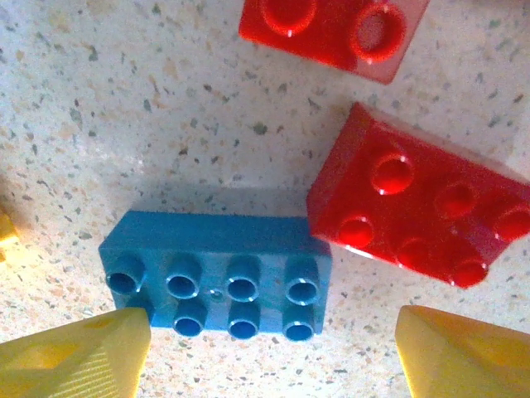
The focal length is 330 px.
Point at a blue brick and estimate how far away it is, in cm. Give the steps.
Location: (217, 249)
Edge pixels: (104, 271), (329, 280)
Apparent size = sqrt((329 - 104)**2 + (280 - 271)**2) = 225 px
True size ~ 6.0 cm
Distance = focal length * true size / apparent size = 330 * 6.0 / 225 = 8.8 cm
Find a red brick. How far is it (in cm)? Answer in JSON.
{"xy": [422, 199], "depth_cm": 7.3}
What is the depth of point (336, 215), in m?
0.078
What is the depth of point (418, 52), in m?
0.077
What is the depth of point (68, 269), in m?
0.117
